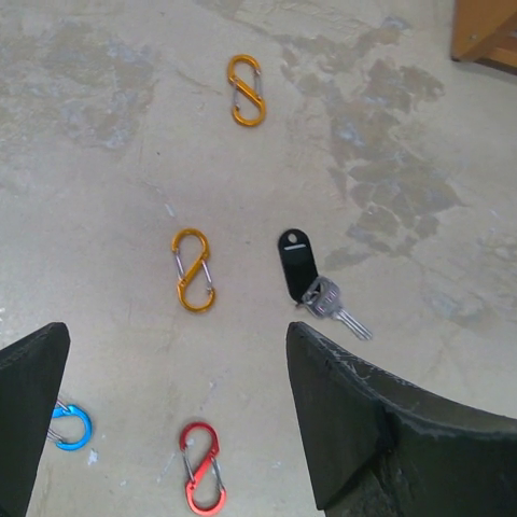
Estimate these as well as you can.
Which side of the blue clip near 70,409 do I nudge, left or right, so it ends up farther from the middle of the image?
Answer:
Right.
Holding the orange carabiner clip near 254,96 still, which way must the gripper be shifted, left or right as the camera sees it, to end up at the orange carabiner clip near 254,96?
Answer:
Right.
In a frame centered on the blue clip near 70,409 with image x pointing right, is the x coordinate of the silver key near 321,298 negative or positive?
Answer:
Positive.
